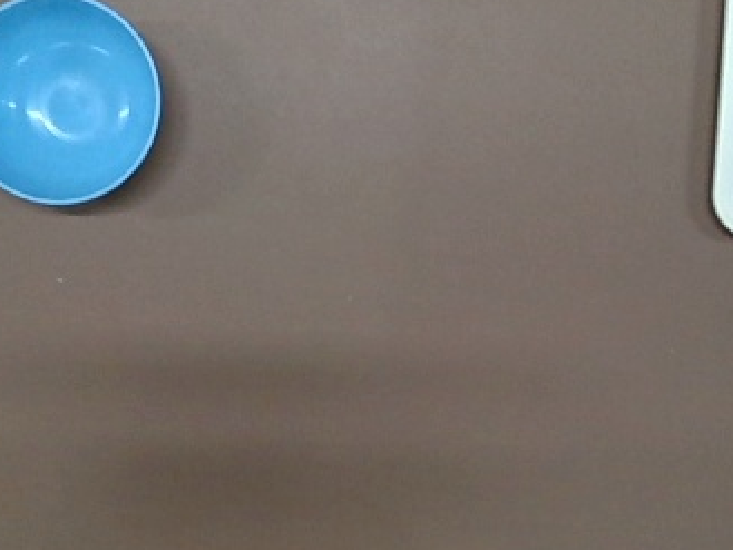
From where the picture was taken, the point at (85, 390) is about 61.5 centimetres away.
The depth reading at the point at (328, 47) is 59.7 centimetres.
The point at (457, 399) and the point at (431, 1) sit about 28.3 centimetres from each other.
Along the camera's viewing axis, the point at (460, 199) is 61.8 centimetres out.
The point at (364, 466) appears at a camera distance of 63.7 centimetres.
